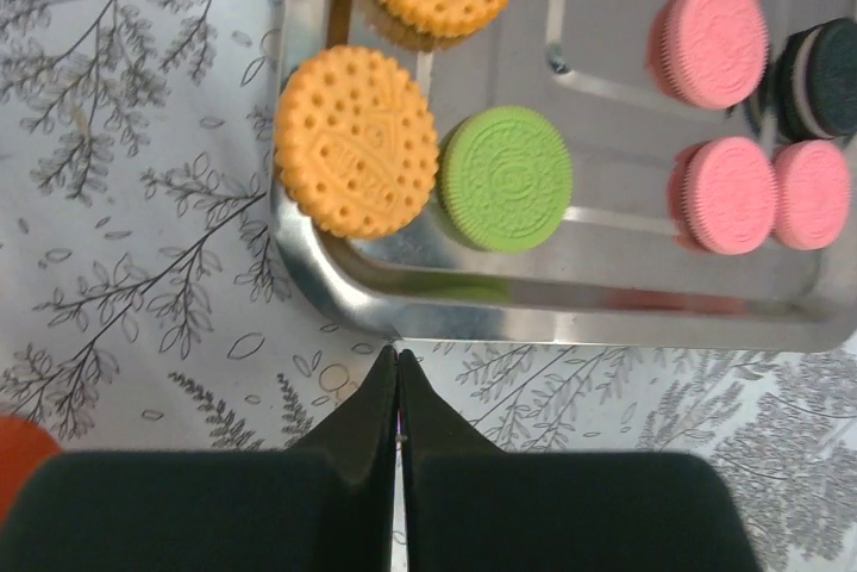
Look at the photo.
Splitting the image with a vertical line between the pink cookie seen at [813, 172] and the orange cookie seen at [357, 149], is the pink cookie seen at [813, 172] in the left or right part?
right
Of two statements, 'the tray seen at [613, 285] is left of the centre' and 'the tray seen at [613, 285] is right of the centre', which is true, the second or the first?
the second
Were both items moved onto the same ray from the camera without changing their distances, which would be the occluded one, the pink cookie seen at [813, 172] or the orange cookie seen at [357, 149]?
the pink cookie
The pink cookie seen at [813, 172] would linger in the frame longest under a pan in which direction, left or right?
right
